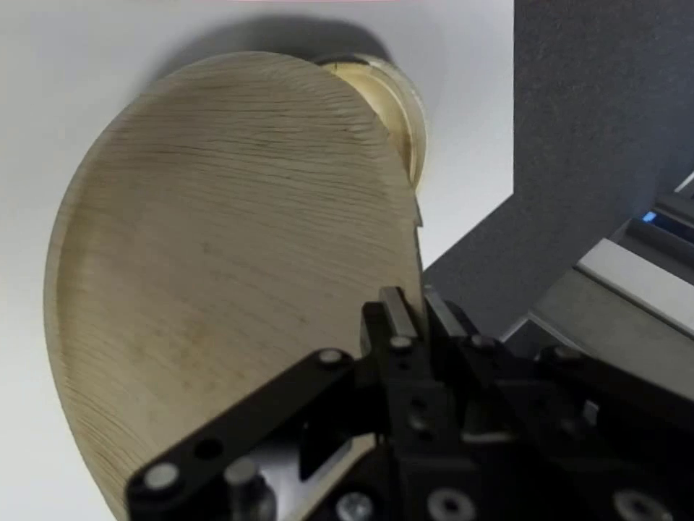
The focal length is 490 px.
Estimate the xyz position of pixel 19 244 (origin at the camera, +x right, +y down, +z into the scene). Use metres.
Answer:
(-0.239, -0.011, 0.345)

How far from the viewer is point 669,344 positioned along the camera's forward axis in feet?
10.985

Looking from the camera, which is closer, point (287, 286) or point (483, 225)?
point (287, 286)

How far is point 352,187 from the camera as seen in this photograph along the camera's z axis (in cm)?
18.8

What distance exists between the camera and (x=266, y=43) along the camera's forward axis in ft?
1.268

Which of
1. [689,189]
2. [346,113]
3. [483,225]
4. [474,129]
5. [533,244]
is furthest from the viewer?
[689,189]

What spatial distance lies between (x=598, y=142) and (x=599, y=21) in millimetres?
849

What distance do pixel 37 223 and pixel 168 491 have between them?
0.336 m

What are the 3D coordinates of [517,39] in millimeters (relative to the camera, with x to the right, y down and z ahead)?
(634, -826, 1899)

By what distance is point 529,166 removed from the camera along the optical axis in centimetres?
252.4

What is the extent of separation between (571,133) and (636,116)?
0.692 meters

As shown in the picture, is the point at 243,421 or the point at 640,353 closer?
the point at 243,421

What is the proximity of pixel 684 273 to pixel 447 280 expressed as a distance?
2.059m

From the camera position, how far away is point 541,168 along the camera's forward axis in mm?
2613

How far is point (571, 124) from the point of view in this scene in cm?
254.7

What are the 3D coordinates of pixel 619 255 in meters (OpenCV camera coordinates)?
(1.946, -0.033, 3.701)

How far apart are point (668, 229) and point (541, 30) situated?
8.995 ft

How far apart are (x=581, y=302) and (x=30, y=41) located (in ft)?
12.716

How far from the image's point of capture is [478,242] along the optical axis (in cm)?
263.9

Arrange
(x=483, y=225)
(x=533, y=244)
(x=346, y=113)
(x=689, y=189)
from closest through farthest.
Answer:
(x=346, y=113) → (x=483, y=225) → (x=533, y=244) → (x=689, y=189)

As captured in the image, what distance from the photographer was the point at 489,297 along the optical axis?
10.394 feet

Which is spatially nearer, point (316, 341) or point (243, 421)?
point (243, 421)

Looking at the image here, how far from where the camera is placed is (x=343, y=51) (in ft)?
1.441
